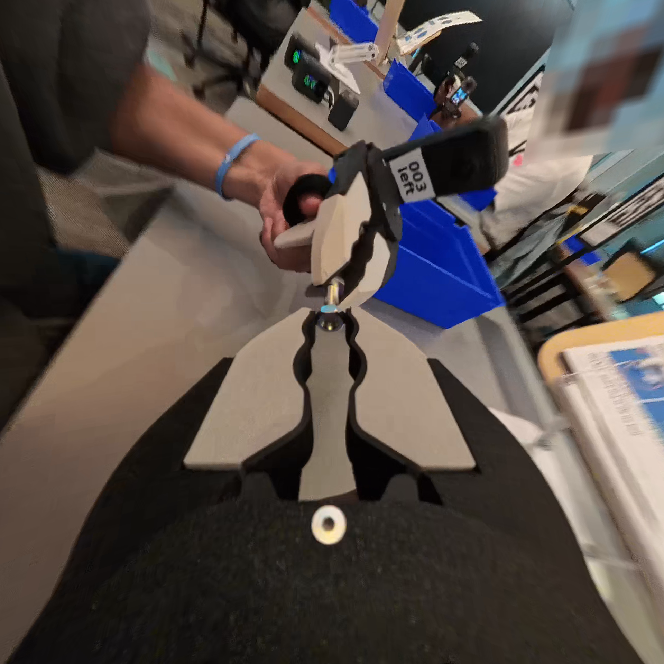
Prompt: Find the distance between the point at column 37, row 588 and the camera.
a) 7 cm
b) 28 cm
c) 14 cm
d) 4 cm
Response: c) 14 cm

Prompt: Estimate how far from the lens the point at column 602, row 183 is.
a) 484 cm
b) 936 cm
c) 250 cm
Response: a) 484 cm

Prompt: Less than 10 cm from the camera: is that where the point at column 369, row 214 is?
a) No
b) Yes
Response: a) No

Prompt: What's the camera-distance offset of the point at column 203, row 19 beyond the point at column 289, row 103?
a) 31 cm
b) 67 cm
c) 145 cm
d) 313 cm
Response: c) 145 cm

Prompt: is the point at column 53, row 368 closer than 9.5 cm to the camera
a) No
b) Yes
Response: a) No

Prompt: i need the depth for the point at column 247, row 409
a) 20 cm
b) 8 cm
c) 32 cm
d) 12 cm
Response: b) 8 cm

Prompt: Kindly provide the distance between the point at column 53, row 368 and the point at column 289, row 103.
a) 44 cm
b) 65 cm
Response: b) 65 cm

Prompt: How much distance lies between the point at column 369, row 214 and the point at column 247, row 409, point to point?
a) 7 cm
b) 16 cm
Response: b) 16 cm

